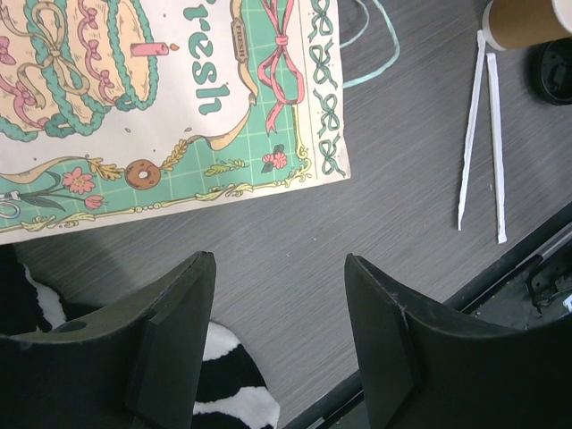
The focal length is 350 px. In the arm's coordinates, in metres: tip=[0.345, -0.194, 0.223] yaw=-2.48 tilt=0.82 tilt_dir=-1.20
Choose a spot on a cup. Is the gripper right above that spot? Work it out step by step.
Cup: pixel (515, 24)
Going straight down, the gripper lands at: (218, 215)
Error right in the image ~ 0.315 m
Error up in the image ~ 0.203 m
Image right, in the arm's axes = (cos(yaw), sin(yaw)) = (cos(-2.48), sin(-2.48)) = (-0.789, -0.614)
Image up, in the arm's axes = (-sin(yaw), cos(yaw)) = (0.614, -0.789)
Move = error right * image right + error up * image up = 0.315 * (-0.789, -0.614) + 0.203 * (0.614, -0.789) = (-0.124, -0.354) m
New position = tip + move = (0.345, -0.194) + (-0.124, -0.354) = (0.221, -0.548) m
Distance to move = sqrt((-0.124)**2 + (-0.354)**2) = 0.375 m
Lined up (within 0.02 m)? 0.375 >= 0.02, so no
